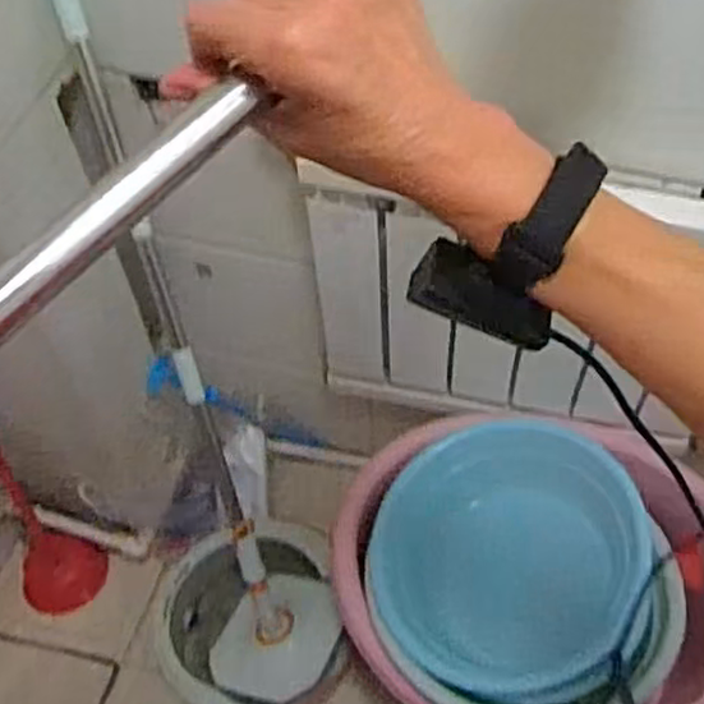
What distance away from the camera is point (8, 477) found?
55.08 inches

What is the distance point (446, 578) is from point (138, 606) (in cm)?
65.0

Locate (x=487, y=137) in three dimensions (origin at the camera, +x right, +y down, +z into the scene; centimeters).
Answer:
(5.8, -9.2, 36.4)

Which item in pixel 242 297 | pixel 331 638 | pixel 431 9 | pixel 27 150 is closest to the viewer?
pixel 431 9

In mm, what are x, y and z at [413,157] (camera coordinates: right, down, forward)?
(27, -82, 365)

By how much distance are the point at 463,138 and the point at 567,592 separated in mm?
918

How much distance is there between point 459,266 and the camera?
424 mm

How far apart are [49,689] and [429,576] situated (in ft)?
2.65

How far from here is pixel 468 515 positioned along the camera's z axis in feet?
3.93

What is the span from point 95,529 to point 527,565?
2.435 ft

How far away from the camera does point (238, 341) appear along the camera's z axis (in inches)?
64.20

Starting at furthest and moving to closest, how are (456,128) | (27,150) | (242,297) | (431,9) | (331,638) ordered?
1. (242,297)
2. (331,638)
3. (27,150)
4. (431,9)
5. (456,128)

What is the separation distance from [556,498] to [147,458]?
71.0 centimetres

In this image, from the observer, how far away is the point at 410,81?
35.5cm

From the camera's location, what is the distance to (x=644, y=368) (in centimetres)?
37.8

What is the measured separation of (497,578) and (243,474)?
59.2 cm

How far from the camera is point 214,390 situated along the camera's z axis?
1.62 meters

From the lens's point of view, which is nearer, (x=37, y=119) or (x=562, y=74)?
(x=562, y=74)

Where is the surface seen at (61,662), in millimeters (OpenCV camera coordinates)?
(-490, 534, 1615)

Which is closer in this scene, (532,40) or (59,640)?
(532,40)

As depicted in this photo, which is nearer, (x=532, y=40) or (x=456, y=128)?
(x=456, y=128)

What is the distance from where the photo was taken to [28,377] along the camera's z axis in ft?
4.49

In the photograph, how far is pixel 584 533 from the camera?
1.15m
